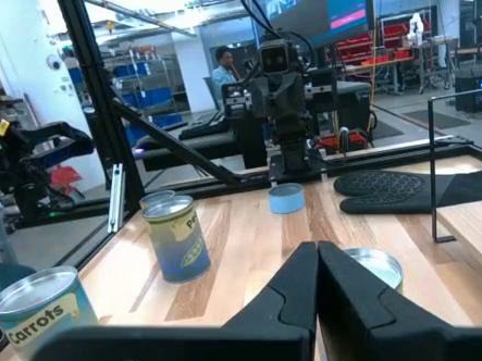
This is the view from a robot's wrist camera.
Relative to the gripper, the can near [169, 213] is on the left.
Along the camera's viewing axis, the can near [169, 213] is 44.1 cm out.
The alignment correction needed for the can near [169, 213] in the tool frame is 15.2 cm left and 11.7 cm down.
